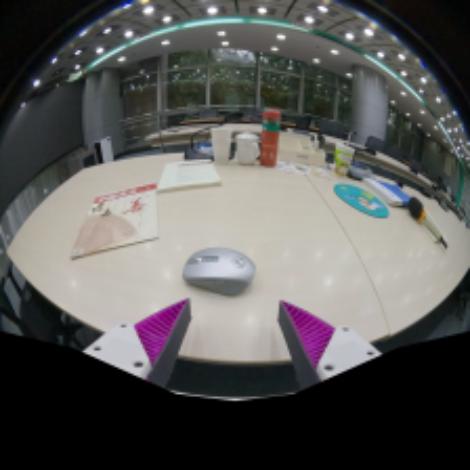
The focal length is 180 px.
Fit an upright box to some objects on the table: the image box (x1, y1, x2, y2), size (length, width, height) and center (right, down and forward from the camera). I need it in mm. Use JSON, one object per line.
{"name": "silver computer mouse", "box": [183, 248, 256, 296], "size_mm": [92, 55, 32], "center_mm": [-22, 50, 245]}

